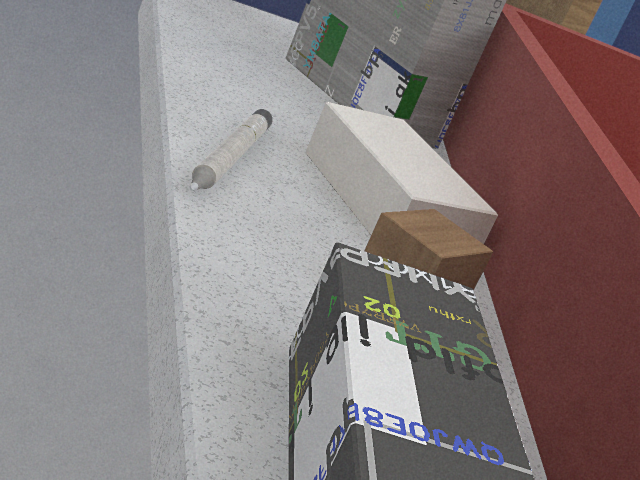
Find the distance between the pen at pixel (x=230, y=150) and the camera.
43.1 centimetres
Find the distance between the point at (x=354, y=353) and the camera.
25.9 centimetres
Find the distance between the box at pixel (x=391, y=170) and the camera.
42.9 centimetres
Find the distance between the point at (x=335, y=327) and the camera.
27.8 centimetres
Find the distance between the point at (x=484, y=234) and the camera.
43.5 centimetres
